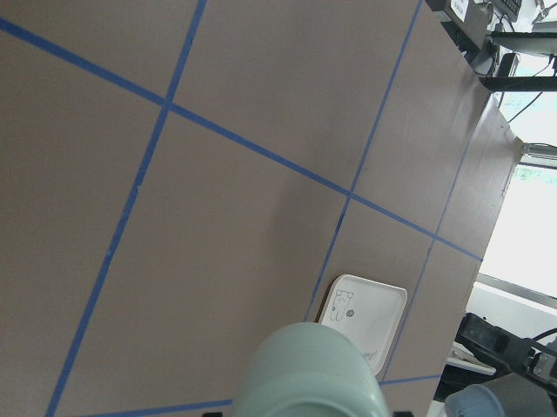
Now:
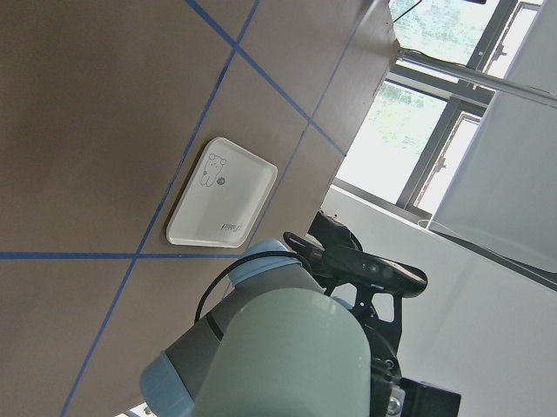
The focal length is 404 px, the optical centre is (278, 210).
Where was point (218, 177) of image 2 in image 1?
[346, 310]
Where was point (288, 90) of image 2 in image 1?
[406, 216]
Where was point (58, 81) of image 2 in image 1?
[208, 262]
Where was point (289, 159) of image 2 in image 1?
[418, 278]
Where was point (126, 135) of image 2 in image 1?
[262, 291]
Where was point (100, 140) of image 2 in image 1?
[241, 300]
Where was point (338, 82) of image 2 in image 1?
[459, 194]
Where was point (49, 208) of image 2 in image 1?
[203, 364]
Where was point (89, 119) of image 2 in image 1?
[232, 285]
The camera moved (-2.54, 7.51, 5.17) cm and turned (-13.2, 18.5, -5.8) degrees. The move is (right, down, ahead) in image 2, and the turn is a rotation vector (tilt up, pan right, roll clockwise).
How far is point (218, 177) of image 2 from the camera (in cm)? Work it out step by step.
In image 1: (346, 310)
Lens distortion: small
With the camera's turn undone = (346, 310) rotated by (13.2, -18.5, 5.8) degrees = (208, 214)
Disparity in y = 214 - 177 = 37 px
Pixels from centre = 214 - 210 = 4 px
Depth = (focal length × move down - pixels from centre × move ahead) / disparity = (404 × 7.51 - 4 × 5.17) / 37 = (3034.04 - 20.68) / 37 = 3013.36 / 37 = 81.4 cm
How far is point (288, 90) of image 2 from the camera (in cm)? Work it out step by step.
In image 1: (406, 216)
Lens distortion: small
With the camera's turn undone = (406, 216) rotated by (13.2, -18.5, 5.8) degrees = (276, 129)
Disparity in y = 129 - 90 = 39 px
Pixels from centre = 129 - 210 = -81 px
Depth = (focal length × move down - pixels from centre × move ahead) / disparity = (404 × 7.51 - (-81) × 5.17) / 39 = (3034.04 - (-418.77)) / 39 = 3452.81 / 39 = 88.5 cm
